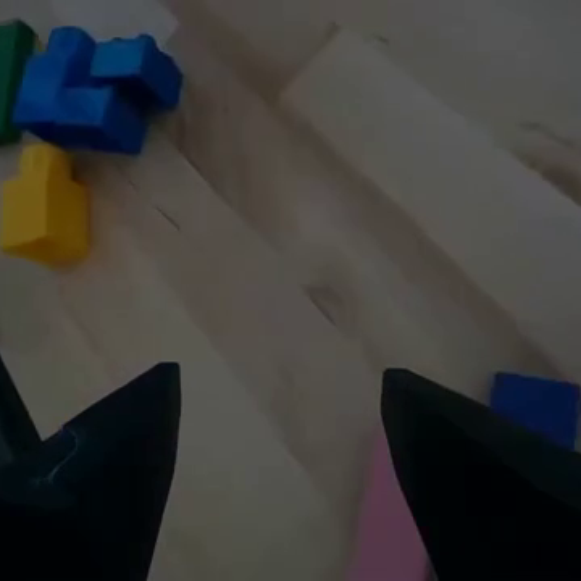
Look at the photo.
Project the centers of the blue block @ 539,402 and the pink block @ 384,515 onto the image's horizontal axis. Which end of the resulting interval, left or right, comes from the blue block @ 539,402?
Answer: Right
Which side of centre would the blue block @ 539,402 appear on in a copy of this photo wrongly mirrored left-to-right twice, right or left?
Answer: Right
